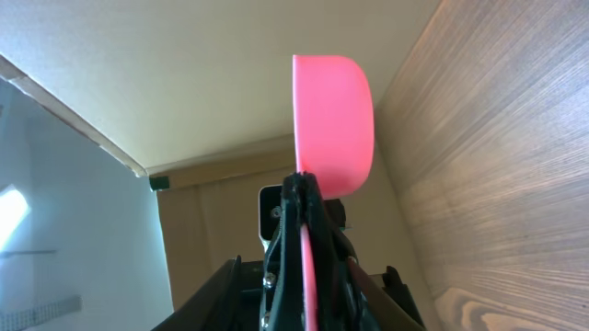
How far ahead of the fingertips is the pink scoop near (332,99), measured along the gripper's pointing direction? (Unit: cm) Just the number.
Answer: 5
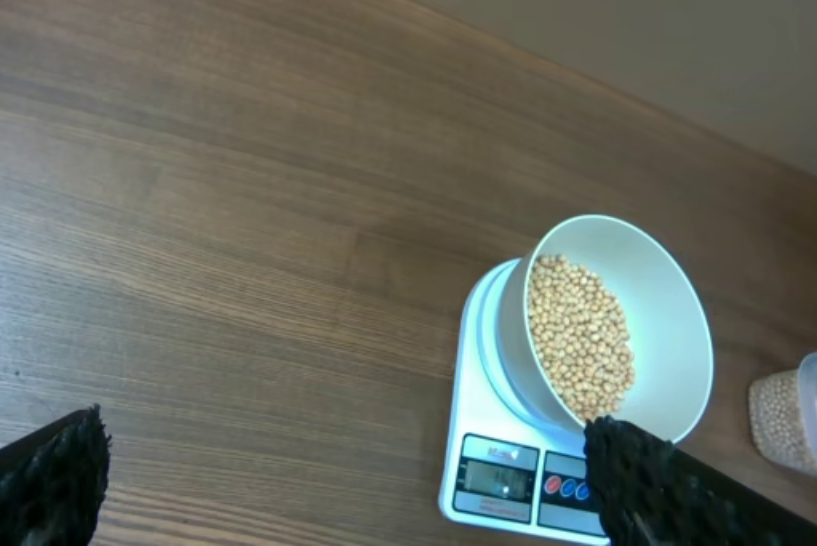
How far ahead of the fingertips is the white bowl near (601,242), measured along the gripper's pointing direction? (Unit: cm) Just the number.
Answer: 31
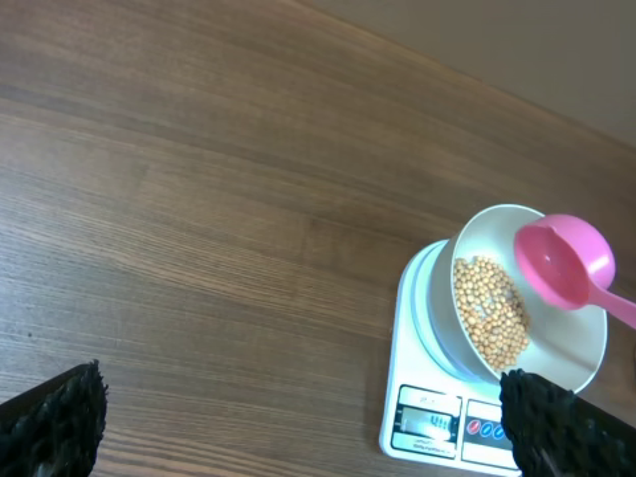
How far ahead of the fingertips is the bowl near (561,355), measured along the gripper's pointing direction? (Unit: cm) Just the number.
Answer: 24
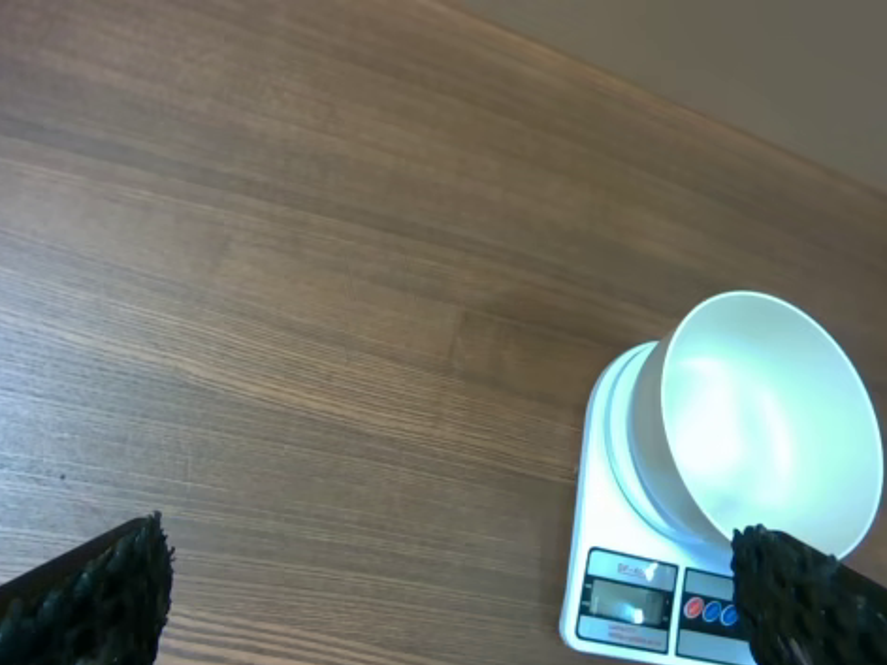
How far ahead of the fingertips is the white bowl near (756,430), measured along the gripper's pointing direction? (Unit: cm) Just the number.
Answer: 29
